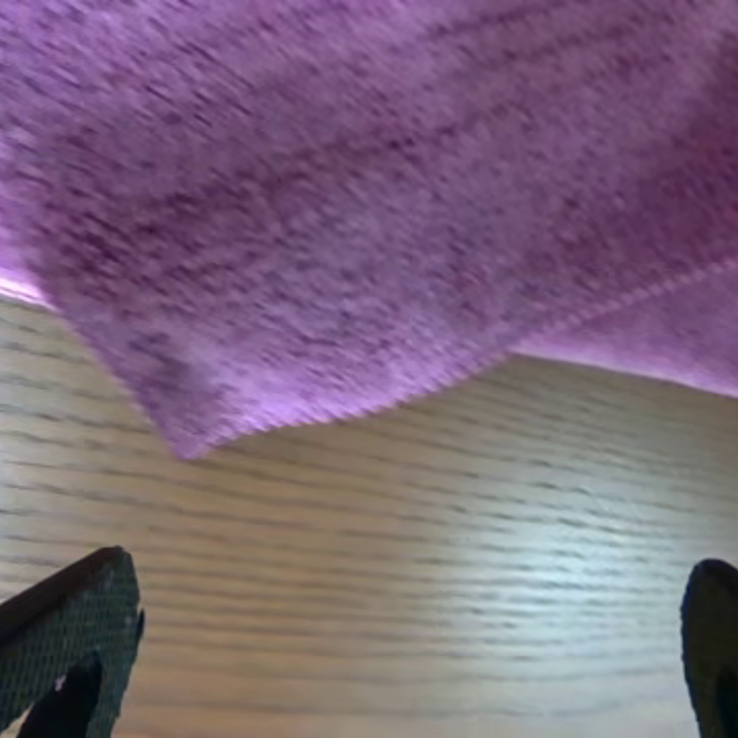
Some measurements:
The cloth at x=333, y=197 is located 0.068 metres from the end effector's fingertips.
